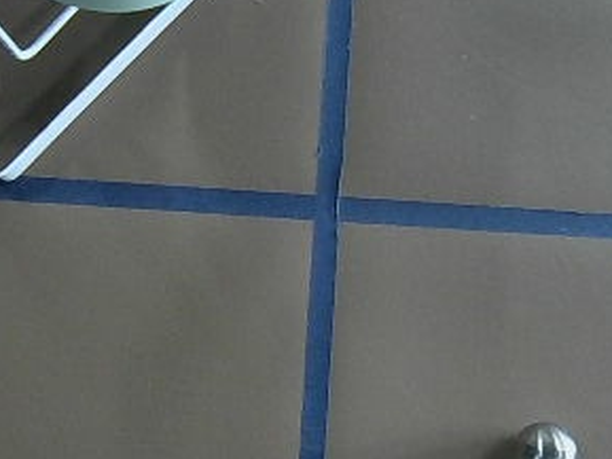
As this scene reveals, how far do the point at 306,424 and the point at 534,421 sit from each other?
3.48 inches

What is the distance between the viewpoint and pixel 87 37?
382mm

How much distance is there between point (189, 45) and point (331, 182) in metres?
0.076

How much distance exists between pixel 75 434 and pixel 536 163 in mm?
205

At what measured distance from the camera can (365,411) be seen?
375 mm

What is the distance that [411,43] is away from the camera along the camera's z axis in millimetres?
385

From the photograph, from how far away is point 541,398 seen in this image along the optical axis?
37.6 centimetres

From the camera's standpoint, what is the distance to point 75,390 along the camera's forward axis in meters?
0.374

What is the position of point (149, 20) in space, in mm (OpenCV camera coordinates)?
(-60, -80, 382)

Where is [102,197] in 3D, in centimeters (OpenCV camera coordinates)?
(-7.7, -1.2, 37.9)

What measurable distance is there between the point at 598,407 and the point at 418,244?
9.4 cm

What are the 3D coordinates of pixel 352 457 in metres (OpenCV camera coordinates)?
(0.018, 0.088, 0.373)

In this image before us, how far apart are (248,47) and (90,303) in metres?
0.115

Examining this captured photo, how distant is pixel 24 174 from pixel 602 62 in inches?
8.94

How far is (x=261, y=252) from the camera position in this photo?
14.90 inches

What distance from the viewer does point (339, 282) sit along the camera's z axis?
37.8 centimetres

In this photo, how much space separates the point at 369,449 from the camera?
0.374 m

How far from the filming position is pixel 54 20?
0.379 meters
